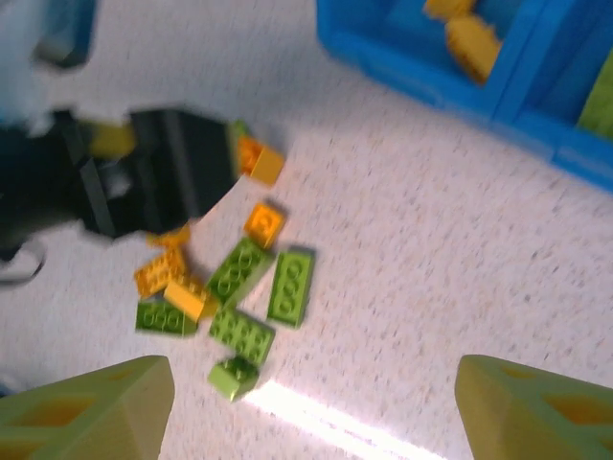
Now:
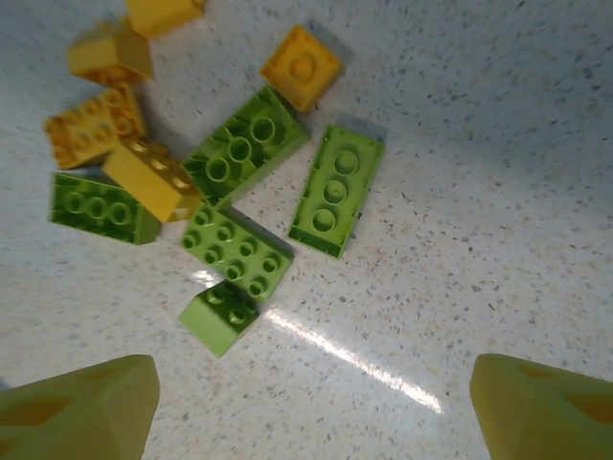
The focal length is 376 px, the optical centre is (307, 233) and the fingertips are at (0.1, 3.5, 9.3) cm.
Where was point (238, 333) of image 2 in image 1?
[244, 387]
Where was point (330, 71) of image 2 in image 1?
[277, 223]
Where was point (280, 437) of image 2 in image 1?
out of view
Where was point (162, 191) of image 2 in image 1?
[194, 303]
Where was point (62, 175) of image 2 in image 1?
[142, 303]
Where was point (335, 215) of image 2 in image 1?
[292, 303]
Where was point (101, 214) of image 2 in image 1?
[162, 323]
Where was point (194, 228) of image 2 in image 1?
[216, 323]
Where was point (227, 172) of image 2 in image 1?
[228, 287]
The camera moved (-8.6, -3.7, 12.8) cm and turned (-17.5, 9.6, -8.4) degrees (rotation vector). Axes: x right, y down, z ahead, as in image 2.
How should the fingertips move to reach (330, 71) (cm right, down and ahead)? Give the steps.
Match in image 1: (277, 223)
Lens distortion: small
Corrected for the turn = (277, 223) rotated by (17.5, -9.6, 8.4) degrees = (219, 92)
Disparity in x = 219 - 330 = -111 px
Pixels from centre = 219 - 307 = -88 px
Depth = (focal length * move right - pixels from centre * move ahead) / disparity = (376 * (-8.6) - (-88) * 12.8) / (-111) = (-3233.6 - (-1126.4)) / (-111) = -2107.2 / (-111) = 19.0 cm
Right of the camera = (x - centre x) * depth / focal length = (330 - 307) * 19.0 / 376 = 1.2 cm
Down from the camera = (y - centre y) * depth / focal length = (71 - 233) * 19.0 / 376 = -8.2 cm
Offset = (right, down, depth) - fingertips = (1.2, -8.2, 19.0) - (0.1, 3.5, 9.3) = (1.1, -11.7, 9.7) cm
Between the fingers? no
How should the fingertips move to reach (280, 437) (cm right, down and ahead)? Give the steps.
Match in image 1: out of view, so can't triangulate
Estimated depth ≈ 23.4 cm
Right of the camera = (x - centre x) * depth / focal length = (280 - 307) * 23.4 / 376 = -1.7 cm
Down from the camera = (y - centre y) * depth / focal length = (437 - 233) * 23.4 / 376 = 12.7 cm
Offset = (right, down, depth) - fingertips = (-1.7, 12.7, 23.4) - (0.1, 3.5, 9.3) = (-1.8, 9.2, 14.1) cm
Between the fingers? no
